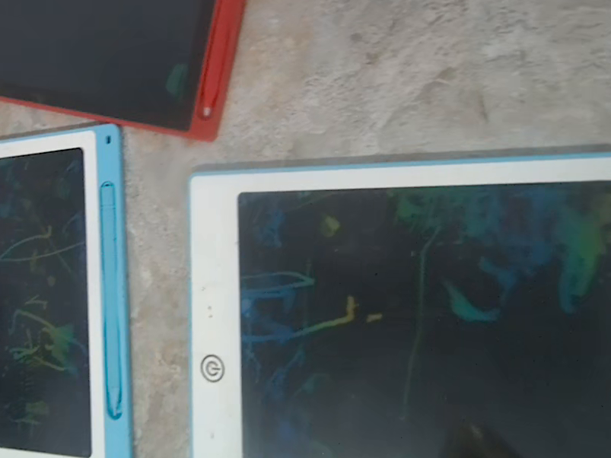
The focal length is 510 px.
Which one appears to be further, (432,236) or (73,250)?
(73,250)

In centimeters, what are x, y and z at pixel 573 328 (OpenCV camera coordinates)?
(11.1, 3.7, 25.2)

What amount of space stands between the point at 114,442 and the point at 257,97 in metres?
0.203

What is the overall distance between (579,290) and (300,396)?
135mm

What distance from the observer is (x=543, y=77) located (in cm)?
25.2

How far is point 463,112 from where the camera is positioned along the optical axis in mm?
261

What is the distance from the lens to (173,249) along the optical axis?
0.294m

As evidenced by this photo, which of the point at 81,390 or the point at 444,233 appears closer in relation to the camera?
the point at 444,233

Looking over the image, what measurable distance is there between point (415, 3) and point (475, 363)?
0.536 feet

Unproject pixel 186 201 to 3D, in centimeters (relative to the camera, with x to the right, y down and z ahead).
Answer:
(-7.0, -1.5, 29.1)

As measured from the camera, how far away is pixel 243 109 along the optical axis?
0.927ft

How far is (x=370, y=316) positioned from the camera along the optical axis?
0.883 feet

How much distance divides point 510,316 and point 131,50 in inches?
9.37

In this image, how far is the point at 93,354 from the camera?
30.1cm

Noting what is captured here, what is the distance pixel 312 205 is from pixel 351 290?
0.143 ft

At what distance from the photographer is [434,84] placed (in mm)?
263

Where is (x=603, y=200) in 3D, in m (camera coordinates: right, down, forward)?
(0.123, -0.014, 0.245)

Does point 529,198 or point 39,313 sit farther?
point 39,313

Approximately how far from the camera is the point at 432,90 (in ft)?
0.863

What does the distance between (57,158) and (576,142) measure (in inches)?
10.96

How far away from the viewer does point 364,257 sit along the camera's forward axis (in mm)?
267
